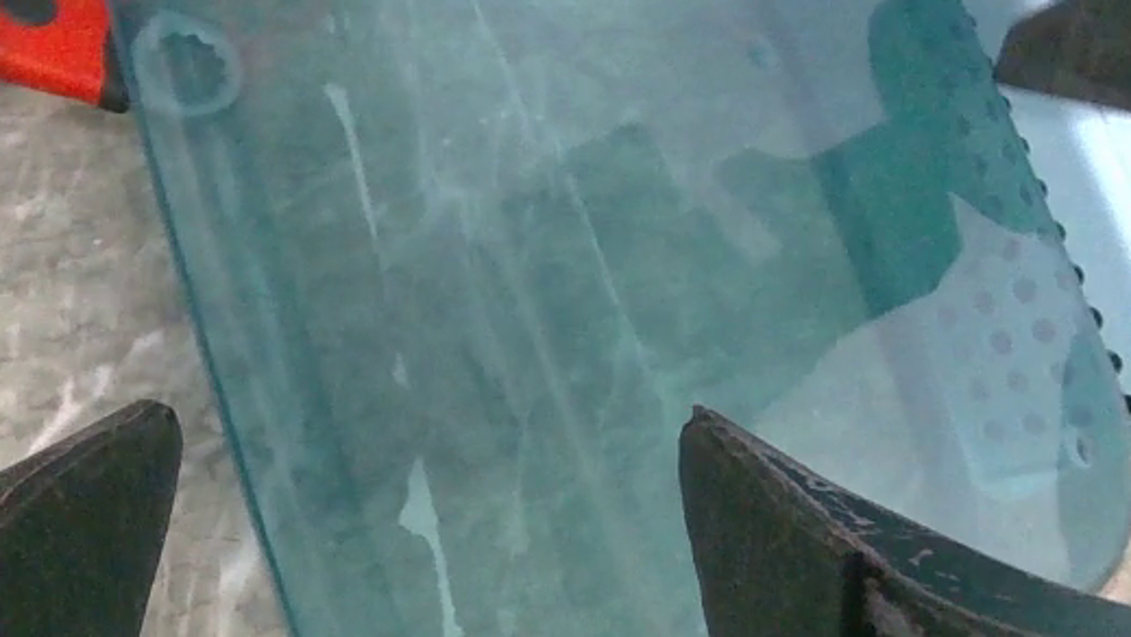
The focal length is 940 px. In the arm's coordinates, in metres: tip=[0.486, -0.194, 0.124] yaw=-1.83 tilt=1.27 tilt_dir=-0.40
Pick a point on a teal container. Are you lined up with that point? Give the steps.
Teal container: pixel (591, 164)
Spot straight below the gripper: (269, 511)
Error right in the picture ≈ 0.097 m
Error up in the picture ≈ 0.120 m
Picture right, in the arm's axes = (cos(yaw), sin(yaw)) = (cos(-1.83), sin(-1.83)) = (-0.256, -0.967)
Picture up, in the arm's axes = (-sin(yaw), cos(yaw)) = (0.967, -0.256)
Move = error right × picture right + error up × picture up = 0.097 × (-0.256, -0.967) + 0.120 × (0.967, -0.256) = (0.091, -0.125) m
New position = tip + move = (0.486, -0.194) + (0.091, -0.125) = (0.577, -0.319) m
Length of the move = √(0.091² + (-0.125)²) = 0.155 m
Lined up (within 0.02 m)? 0.155 ≥ 0.02, so no
